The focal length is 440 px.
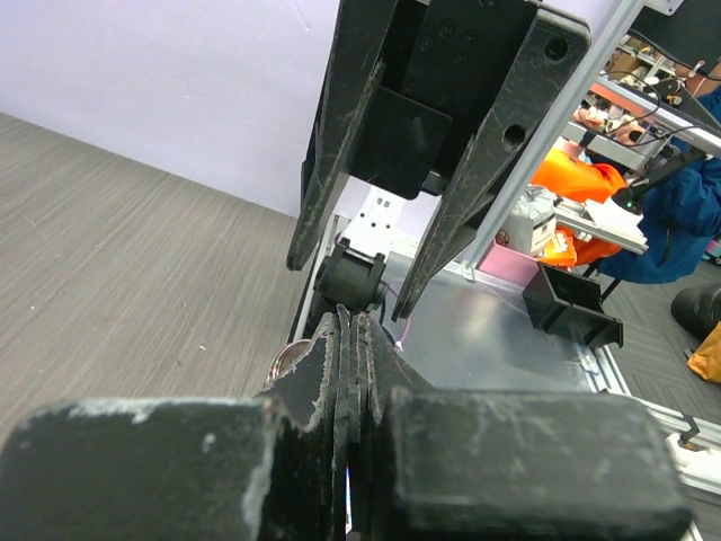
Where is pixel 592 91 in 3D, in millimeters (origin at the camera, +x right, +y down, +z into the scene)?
(406, -319, 771)

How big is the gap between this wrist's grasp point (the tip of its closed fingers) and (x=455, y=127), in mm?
104

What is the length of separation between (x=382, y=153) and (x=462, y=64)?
0.053 metres

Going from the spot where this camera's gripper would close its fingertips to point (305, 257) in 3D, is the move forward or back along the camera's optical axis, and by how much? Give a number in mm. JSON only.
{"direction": "forward", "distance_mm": 24}

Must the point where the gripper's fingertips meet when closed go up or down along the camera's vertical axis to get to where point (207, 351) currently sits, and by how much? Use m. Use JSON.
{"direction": "down", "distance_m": 0.077}

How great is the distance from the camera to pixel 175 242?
0.659 metres

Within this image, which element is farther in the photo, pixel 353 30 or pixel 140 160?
pixel 140 160

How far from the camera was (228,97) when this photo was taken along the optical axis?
2.414 feet

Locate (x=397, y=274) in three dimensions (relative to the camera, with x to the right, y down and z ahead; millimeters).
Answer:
(64, 3, 797)

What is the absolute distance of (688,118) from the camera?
2.408 feet

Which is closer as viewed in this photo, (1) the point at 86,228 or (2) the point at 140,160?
(1) the point at 86,228

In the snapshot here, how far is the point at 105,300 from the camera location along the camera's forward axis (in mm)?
539

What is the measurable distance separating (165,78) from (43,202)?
0.275 meters

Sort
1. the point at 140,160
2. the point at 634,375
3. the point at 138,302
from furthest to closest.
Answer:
the point at 634,375 → the point at 140,160 → the point at 138,302

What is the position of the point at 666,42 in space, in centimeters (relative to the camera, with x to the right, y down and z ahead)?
(49.6, -37.5, 71.1)

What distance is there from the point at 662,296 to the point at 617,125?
2917mm

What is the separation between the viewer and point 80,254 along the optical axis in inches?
22.83

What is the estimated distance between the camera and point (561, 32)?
0.495 feet

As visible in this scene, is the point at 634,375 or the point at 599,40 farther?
the point at 634,375

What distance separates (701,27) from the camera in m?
0.689

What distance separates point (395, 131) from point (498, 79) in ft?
0.158

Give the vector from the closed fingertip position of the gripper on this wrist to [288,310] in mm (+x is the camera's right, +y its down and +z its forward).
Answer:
(-101, 36, 488)

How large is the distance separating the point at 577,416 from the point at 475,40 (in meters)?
0.173

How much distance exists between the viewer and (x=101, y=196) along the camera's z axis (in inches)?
26.79

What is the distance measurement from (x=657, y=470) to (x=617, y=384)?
0.871m

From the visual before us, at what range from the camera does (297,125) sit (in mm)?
754

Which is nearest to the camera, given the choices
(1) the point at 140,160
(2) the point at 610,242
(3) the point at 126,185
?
(3) the point at 126,185
